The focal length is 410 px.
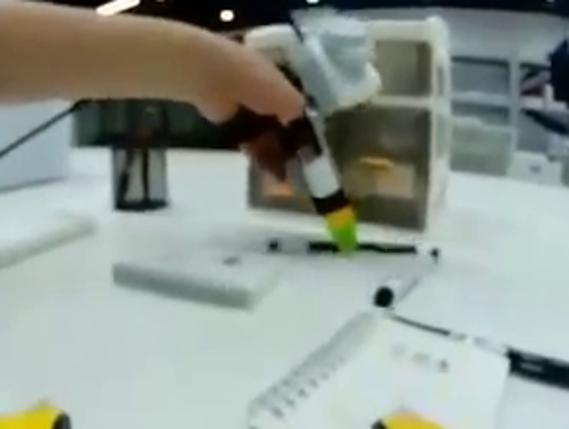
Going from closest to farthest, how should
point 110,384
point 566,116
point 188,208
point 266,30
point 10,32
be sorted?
point 110,384
point 10,32
point 266,30
point 188,208
point 566,116

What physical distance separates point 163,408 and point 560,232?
1.768ft

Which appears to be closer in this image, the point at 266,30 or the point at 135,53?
the point at 135,53

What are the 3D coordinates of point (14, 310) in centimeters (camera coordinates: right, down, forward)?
(-18.2, 6.5, 23.4)

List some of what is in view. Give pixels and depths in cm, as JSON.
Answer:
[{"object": "white spiral notebook", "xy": [380, 398], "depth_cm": 15.7}]

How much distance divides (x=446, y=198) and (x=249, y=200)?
0.356 metres

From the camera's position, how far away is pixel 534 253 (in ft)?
1.269

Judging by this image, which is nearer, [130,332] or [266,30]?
[130,332]

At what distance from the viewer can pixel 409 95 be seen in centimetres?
40.2

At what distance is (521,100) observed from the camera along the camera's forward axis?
421.3 cm

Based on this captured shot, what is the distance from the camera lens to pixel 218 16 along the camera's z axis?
504.0 centimetres

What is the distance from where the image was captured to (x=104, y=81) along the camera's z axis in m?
0.264

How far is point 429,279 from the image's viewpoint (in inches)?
12.55

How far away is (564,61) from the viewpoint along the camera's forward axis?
238.5 cm

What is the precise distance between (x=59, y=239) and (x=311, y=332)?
286 millimetres

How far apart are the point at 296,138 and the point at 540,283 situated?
24.4 cm

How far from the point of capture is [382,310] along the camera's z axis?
26.4 centimetres

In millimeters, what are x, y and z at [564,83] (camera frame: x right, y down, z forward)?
(2107, -966, 2461)
